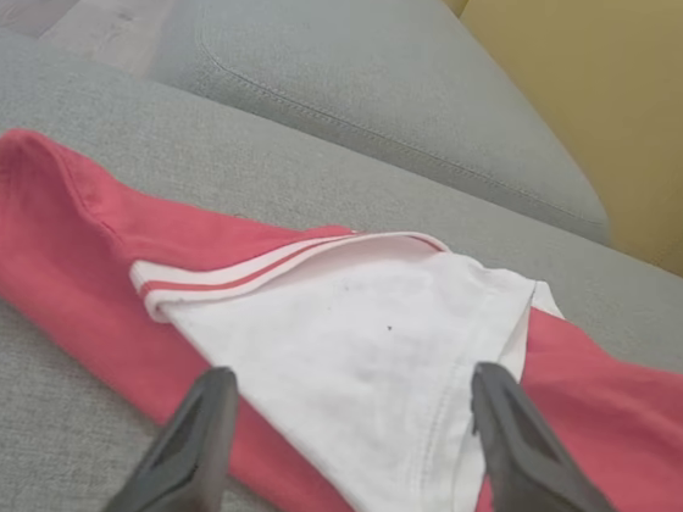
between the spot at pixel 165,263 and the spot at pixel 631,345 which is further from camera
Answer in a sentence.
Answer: The spot at pixel 631,345 is further.
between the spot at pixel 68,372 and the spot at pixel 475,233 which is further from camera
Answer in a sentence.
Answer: The spot at pixel 475,233 is further.
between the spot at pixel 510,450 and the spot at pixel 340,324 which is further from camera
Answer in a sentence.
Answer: The spot at pixel 340,324 is further.
